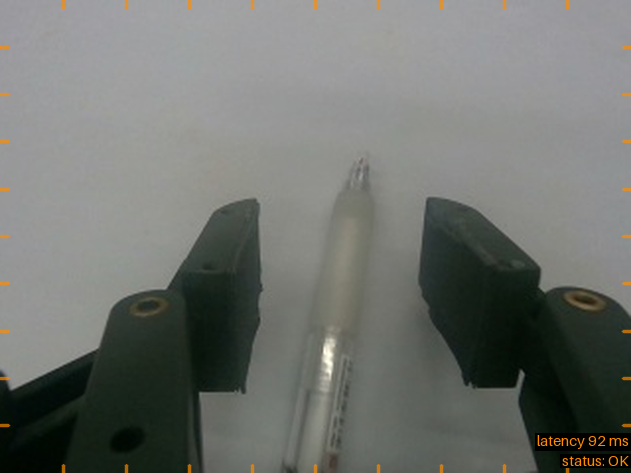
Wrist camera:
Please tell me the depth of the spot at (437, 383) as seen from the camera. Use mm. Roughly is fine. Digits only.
106
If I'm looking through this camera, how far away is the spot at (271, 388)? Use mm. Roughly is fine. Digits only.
108
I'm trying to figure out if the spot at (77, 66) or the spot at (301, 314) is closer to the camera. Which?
spot at (301, 314)
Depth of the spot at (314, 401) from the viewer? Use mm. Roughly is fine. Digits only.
96
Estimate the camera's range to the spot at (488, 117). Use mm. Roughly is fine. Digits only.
143
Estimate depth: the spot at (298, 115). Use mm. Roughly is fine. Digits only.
149
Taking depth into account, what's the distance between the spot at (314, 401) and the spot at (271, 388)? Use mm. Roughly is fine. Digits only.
16
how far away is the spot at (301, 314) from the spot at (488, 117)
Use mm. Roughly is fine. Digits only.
91
